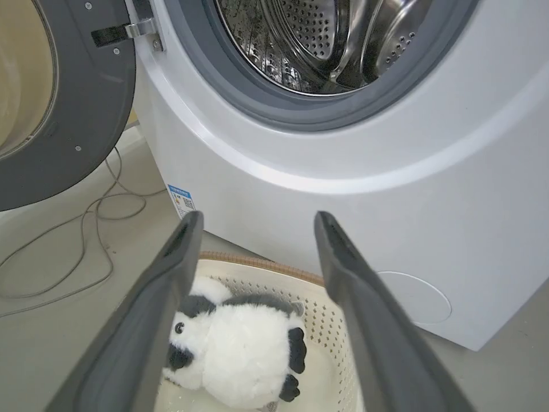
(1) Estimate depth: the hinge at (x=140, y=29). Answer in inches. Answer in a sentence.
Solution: Looking through the camera, the hinge at (x=140, y=29) is about 14.0 inches away.
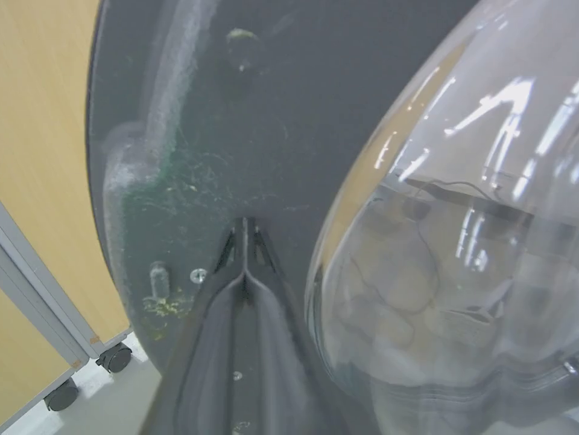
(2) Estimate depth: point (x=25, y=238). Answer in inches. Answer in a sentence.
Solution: Looking through the camera, point (x=25, y=238) is about 17.7 inches away.
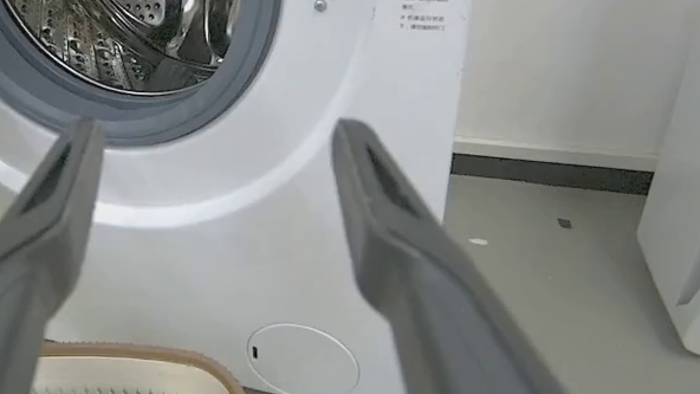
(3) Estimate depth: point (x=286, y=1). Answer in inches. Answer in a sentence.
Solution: Looking through the camera, point (x=286, y=1) is about 16.6 inches away.
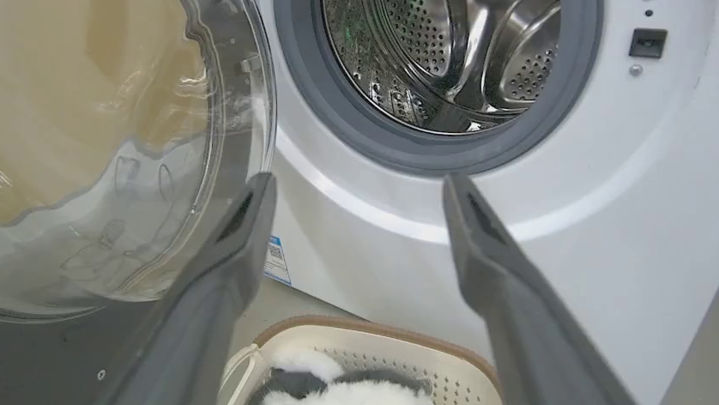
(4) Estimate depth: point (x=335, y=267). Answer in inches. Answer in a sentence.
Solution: Looking through the camera, point (x=335, y=267) is about 25.5 inches away.
